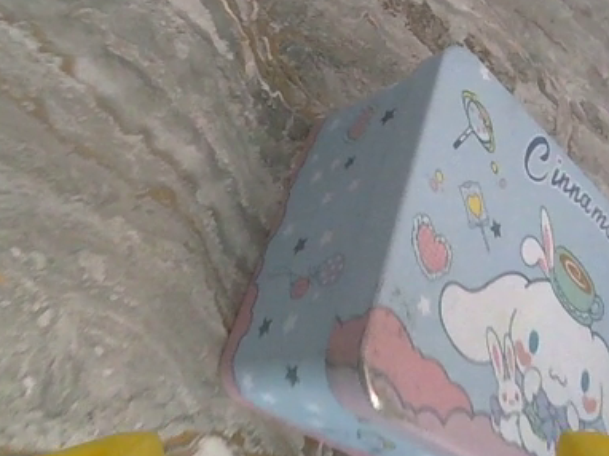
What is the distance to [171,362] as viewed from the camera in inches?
8.04

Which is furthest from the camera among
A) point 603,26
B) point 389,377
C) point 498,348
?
point 603,26

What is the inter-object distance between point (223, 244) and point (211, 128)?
0.04 m

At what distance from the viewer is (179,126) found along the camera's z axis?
0.728 feet

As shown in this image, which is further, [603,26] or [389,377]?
[603,26]

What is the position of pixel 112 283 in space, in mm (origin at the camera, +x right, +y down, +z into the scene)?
(-59, 17, 196)

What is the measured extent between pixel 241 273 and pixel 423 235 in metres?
0.08

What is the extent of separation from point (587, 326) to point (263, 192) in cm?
13.2

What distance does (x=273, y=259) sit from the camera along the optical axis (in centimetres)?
22.3

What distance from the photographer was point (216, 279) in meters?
0.22

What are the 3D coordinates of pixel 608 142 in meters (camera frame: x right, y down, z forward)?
(0.223, -0.063, 0.446)

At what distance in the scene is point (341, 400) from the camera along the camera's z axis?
0.545 ft

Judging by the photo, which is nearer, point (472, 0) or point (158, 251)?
point (158, 251)

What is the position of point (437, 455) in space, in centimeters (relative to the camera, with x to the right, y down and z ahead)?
(3.9, 6.7, 18.1)

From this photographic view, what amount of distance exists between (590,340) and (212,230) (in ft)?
0.47

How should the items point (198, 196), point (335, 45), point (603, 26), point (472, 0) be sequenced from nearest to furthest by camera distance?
point (198, 196), point (335, 45), point (472, 0), point (603, 26)

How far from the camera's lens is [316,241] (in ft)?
0.67

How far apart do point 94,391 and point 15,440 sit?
2.4 centimetres

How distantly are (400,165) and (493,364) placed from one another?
6.7 cm

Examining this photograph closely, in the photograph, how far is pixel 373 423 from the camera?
0.560 ft

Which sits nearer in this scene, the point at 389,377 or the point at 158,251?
the point at 389,377

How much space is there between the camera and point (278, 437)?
22.5cm

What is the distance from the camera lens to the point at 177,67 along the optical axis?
22.6cm
